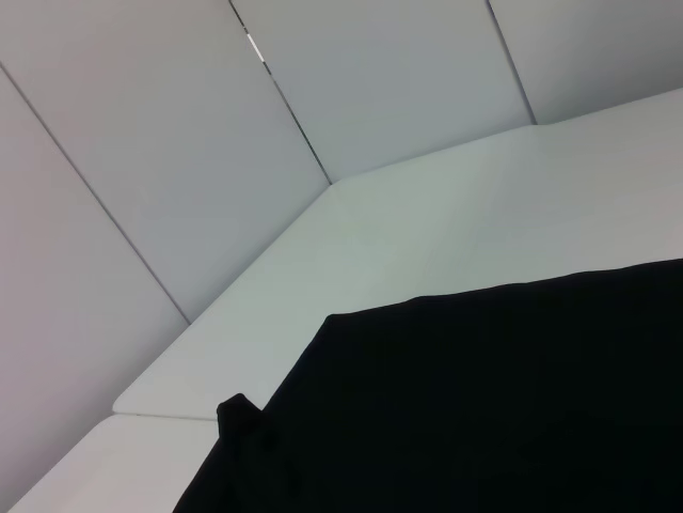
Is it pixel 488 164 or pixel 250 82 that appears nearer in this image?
pixel 488 164

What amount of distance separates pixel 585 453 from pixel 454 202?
486 mm

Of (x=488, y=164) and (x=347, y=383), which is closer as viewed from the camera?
(x=347, y=383)

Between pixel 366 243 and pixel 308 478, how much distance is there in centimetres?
42.0

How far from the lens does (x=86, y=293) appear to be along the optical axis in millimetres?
891

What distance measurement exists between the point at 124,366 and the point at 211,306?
0.494 feet

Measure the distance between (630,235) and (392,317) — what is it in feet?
0.784

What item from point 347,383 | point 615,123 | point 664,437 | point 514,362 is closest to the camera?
point 664,437

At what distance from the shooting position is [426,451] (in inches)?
19.04

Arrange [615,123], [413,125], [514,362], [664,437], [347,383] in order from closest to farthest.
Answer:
[664,437] < [514,362] < [347,383] < [615,123] < [413,125]

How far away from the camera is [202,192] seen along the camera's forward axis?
1.016m

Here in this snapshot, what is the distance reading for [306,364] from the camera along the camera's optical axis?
26.69 inches

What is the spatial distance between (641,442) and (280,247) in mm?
739

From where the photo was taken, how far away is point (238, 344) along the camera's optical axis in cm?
82.1

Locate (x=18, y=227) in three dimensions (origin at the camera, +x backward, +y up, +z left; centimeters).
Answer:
(-83.2, 4.0, 42.0)

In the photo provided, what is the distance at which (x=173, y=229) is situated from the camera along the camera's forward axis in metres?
0.981

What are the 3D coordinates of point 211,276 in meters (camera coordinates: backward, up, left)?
(-1.027, -0.028, 0.216)

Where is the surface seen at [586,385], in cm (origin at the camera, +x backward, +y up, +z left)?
(-45.9, -8.9, -16.8)

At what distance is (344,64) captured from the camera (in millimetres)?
1039

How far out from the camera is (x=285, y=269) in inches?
37.80

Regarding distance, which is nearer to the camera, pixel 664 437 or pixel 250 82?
pixel 664 437

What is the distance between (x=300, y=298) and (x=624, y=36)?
52.0 cm

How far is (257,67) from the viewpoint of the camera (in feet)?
3.627
